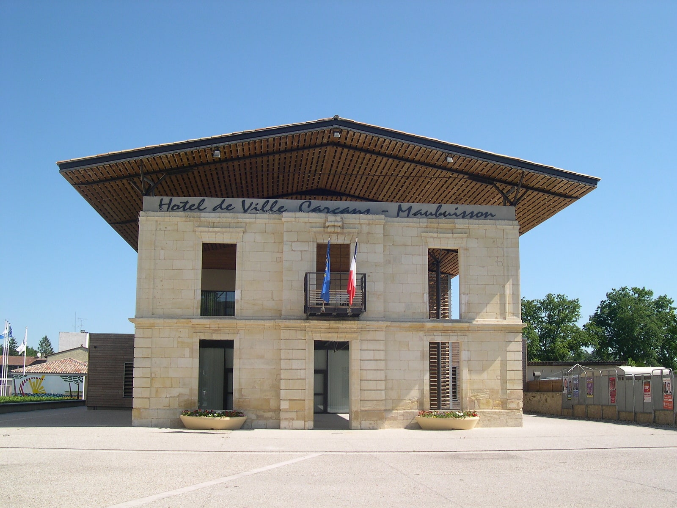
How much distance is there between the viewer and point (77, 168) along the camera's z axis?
24.4 meters

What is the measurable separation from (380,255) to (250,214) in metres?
5.32

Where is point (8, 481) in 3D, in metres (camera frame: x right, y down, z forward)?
(-6.03, 4.16, 12.28)

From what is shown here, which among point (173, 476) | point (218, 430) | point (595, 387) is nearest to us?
point (173, 476)

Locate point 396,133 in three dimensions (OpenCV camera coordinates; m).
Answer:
(2.22, -4.63, 25.83)

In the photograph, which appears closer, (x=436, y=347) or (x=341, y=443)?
(x=341, y=443)

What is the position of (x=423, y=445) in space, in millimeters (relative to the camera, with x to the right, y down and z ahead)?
(2481, 5613, 19656)

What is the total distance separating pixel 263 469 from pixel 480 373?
45.4 feet

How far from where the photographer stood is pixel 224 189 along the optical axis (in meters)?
31.4

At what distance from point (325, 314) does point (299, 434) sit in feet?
14.5

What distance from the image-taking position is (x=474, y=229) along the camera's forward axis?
89.0 feet

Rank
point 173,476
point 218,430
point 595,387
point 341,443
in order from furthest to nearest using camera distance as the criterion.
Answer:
1. point 595,387
2. point 218,430
3. point 341,443
4. point 173,476

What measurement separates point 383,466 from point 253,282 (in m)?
12.2

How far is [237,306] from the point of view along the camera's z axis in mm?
25750

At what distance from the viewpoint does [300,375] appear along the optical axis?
25.2m

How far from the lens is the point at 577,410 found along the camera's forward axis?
109 ft

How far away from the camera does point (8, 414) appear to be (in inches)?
1339

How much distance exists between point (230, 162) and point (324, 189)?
22.2ft

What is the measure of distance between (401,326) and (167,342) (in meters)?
8.91

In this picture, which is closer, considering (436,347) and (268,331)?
(268,331)

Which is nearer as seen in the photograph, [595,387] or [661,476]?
[661,476]

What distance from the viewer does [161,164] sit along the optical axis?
26344 mm

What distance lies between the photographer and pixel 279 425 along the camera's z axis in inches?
989
